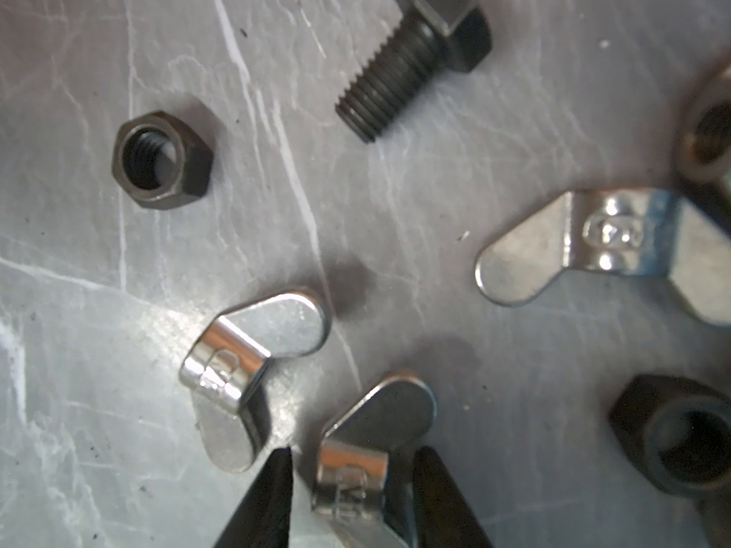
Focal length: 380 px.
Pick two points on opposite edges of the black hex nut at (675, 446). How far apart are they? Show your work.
Actual size ≈ 2.2 cm
Edges: (651, 482), (714, 390)
Apparent size = √((714 − 651)² + (482 − 390)²) = 112 px
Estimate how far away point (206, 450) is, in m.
0.10
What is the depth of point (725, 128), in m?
0.08
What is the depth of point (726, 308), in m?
0.07
